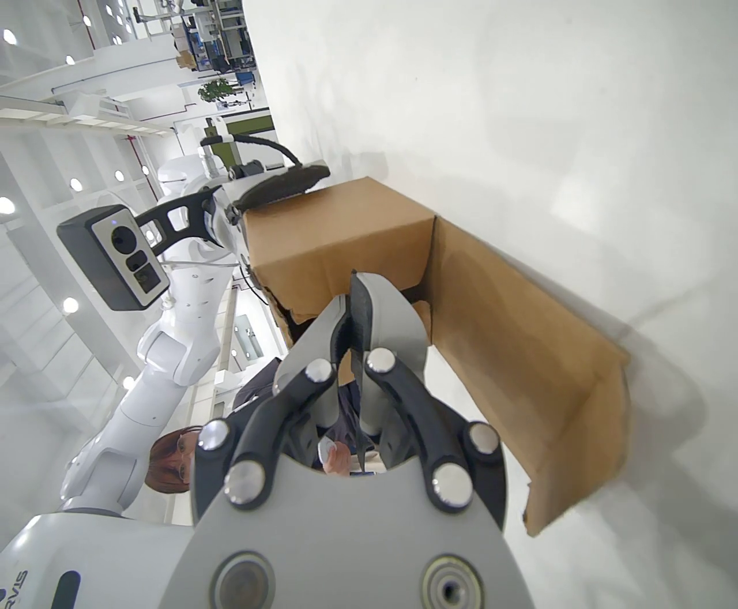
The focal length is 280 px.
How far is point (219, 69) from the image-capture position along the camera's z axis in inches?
189.17

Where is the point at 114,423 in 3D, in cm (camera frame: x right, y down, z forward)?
(-43.1, 23.2, 44.8)

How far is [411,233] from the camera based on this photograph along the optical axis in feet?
0.40

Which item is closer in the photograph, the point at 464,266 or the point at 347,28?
the point at 464,266

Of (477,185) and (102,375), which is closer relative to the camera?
(477,185)

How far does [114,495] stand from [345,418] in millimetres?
556

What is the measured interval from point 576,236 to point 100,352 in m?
6.25

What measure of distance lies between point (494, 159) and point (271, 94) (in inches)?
19.77

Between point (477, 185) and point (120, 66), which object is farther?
point (120, 66)

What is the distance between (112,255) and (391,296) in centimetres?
20.0

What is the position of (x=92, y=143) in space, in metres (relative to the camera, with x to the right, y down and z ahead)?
(-5.266, -2.873, 4.951)

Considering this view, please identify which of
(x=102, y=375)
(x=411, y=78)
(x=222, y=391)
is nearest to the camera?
(x=411, y=78)

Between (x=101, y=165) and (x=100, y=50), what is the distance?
6.691ft

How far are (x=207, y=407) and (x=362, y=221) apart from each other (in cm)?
628.9

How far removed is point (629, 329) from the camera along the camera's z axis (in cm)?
5.5

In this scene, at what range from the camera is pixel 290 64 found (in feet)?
0.86

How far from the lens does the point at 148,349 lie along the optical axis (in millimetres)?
420

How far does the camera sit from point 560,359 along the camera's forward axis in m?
0.08

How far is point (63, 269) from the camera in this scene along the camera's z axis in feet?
12.49

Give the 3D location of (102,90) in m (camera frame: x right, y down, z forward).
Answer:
(-4.397, -3.398, 4.222)

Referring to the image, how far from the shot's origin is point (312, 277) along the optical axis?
0.12m

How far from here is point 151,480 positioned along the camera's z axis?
681mm

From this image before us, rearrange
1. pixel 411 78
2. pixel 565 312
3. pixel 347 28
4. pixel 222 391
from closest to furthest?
1. pixel 565 312
2. pixel 411 78
3. pixel 347 28
4. pixel 222 391
